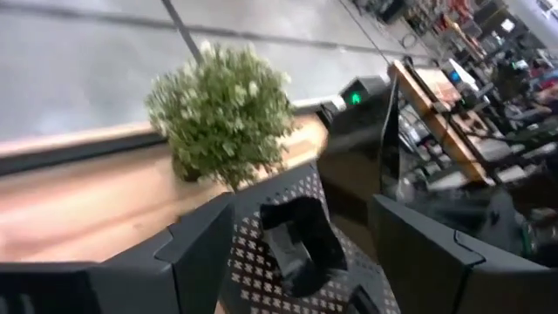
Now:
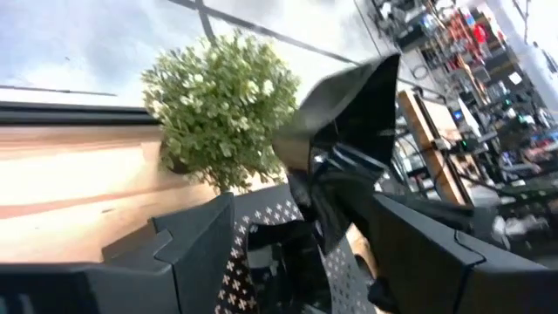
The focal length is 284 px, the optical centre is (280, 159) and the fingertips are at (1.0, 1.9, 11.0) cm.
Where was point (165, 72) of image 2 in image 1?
[163, 95]
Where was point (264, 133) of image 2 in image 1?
[258, 128]
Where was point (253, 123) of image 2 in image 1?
[247, 121]
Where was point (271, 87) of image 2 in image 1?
[256, 87]
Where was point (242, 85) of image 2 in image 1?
[231, 90]
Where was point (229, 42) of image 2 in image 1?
[212, 56]
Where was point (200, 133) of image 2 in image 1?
[204, 140]
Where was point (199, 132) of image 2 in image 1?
[202, 139]
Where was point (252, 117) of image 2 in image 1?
[245, 116]
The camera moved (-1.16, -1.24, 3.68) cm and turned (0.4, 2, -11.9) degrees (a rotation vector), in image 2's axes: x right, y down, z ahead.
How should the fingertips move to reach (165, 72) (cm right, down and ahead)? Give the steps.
In image 1: (163, 95)
Lens distortion: small
With the camera's turn undone = (163, 95) rotated by (-0.4, -2, 11.9) degrees = (167, 72)
Shift in x = 167 - 165 = 2 px, too small to triangulate
Depth by eye ≈ 28.1 cm
Right of the camera ≈ -11.6 cm
Down from the camera ≈ -8.7 cm
Offset = (right, down, depth) - fingertips = (-11.6, -8.7, 28.1) - (1.0, 1.9, 11.0) = (-12.6, -10.6, 17.1) cm
Between the fingers? no
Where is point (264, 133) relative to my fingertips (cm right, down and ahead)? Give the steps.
In image 1: (258, 128)
Lens distortion: small
With the camera's turn undone = (258, 128) rotated by (-0.4, -2, 11.9) degrees = (255, 125)
Shift in x = 255 - 264 = -9 px, too small to triangulate
Depth by eye ≈ 27.7 cm
Right of the camera = (x - centre x) · depth / focal length = (264 - 280) · 27.7 / 284 = -1.6 cm
Down from the camera = (y - centre y) · depth / focal length = (133 - 159) · 27.7 / 284 = -2.5 cm
Offset = (right, down, depth) - fingertips = (-1.6, -2.5, 27.7) - (1.0, 1.9, 11.0) = (-2.6, -4.4, 16.7) cm
Between the fingers? no
